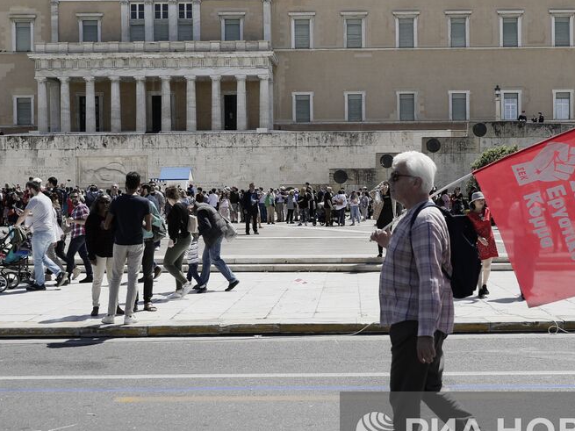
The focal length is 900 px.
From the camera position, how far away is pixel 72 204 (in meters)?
18.0

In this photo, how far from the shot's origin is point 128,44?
52021mm

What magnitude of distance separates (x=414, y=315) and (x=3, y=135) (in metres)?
44.7

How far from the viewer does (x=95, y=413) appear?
20.0ft

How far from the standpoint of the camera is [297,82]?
182 ft

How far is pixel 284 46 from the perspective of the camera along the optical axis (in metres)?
55.3

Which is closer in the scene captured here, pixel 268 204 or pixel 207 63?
pixel 268 204

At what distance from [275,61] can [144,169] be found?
1312 centimetres

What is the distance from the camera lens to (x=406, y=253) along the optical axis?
4.46m

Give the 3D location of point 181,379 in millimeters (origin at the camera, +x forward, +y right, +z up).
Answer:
(7191, -831, -1290)

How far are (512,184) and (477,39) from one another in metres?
51.1

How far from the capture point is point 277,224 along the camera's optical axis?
33.6 m

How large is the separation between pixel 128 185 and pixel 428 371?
599 centimetres

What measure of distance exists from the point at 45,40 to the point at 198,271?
45092mm

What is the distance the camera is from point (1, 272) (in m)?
13.8

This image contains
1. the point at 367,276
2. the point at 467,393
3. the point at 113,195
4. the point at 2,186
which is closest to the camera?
the point at 467,393

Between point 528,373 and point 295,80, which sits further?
point 295,80

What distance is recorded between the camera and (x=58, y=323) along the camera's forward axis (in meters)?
10.1

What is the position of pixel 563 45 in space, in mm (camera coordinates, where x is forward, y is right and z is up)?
(54278, 16926, 10459)

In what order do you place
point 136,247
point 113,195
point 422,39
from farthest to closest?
point 422,39, point 113,195, point 136,247

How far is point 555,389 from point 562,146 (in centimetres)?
189

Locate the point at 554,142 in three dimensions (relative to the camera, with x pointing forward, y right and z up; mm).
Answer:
(5640, 1698, 463)
